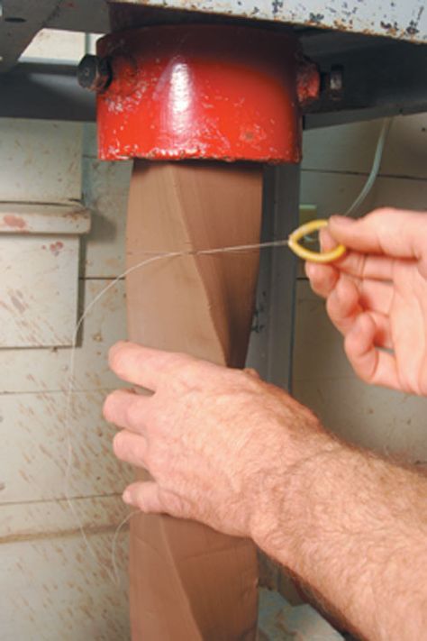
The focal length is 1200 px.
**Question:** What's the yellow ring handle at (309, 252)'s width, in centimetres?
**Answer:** Around 3.3 centimetres

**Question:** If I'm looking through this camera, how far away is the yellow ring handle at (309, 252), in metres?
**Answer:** Around 0.886 metres

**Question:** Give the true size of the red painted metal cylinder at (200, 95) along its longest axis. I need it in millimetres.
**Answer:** Around 150 millimetres

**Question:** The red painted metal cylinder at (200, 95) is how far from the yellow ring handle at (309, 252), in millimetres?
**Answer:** Around 144 millimetres

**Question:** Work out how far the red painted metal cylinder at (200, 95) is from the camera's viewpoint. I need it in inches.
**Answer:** Around 35.3 inches

